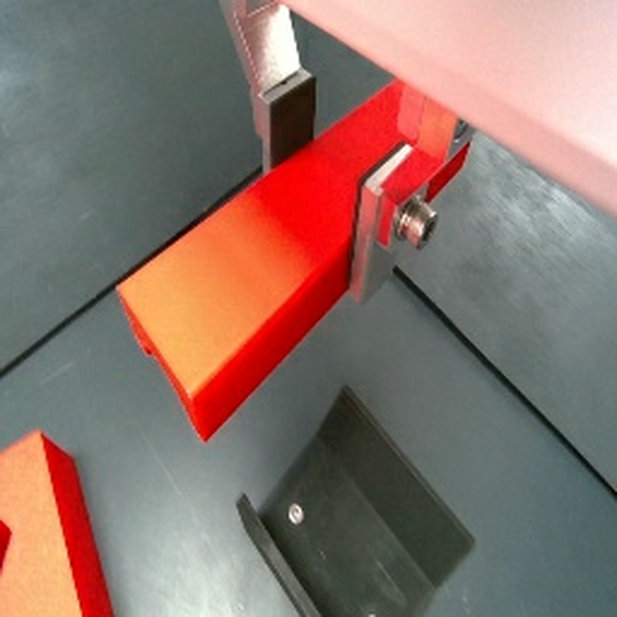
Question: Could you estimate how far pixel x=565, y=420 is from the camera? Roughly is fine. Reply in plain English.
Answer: 31 centimetres, roughly.

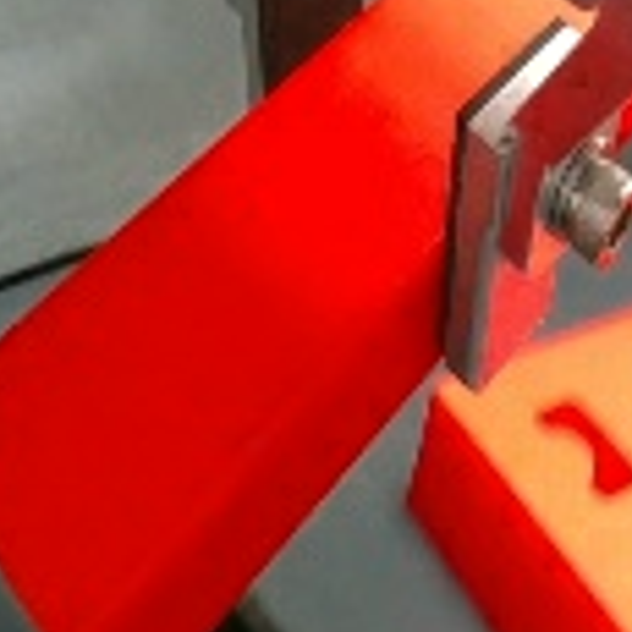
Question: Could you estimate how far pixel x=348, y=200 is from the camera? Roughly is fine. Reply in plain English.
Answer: 12 centimetres, roughly.

